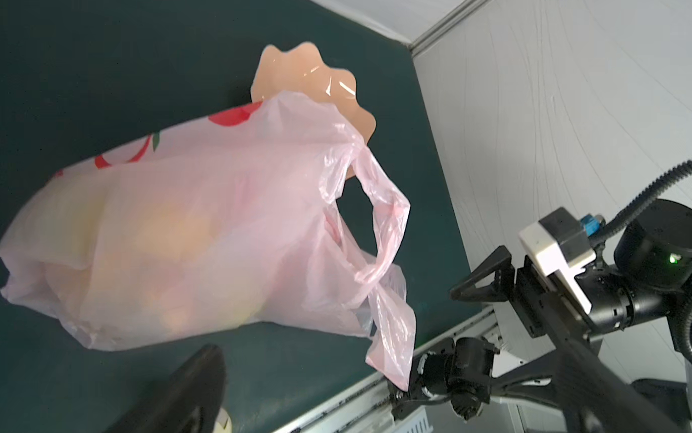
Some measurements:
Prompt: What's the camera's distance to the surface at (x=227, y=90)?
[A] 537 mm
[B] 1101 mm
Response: A

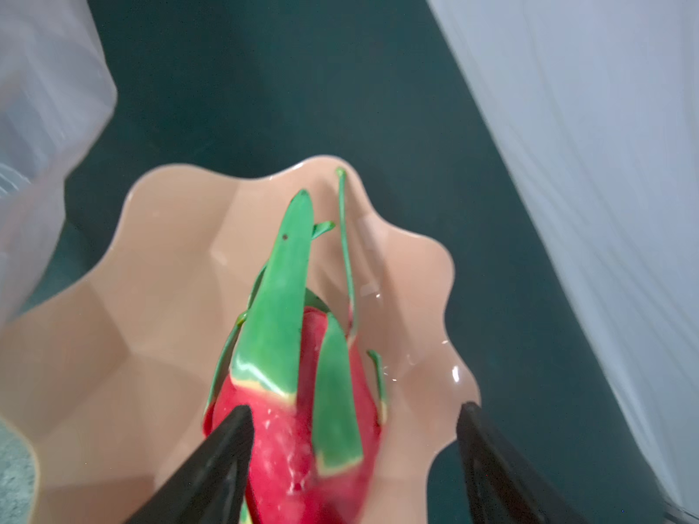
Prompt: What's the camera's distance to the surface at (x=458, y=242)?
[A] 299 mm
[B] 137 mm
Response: A

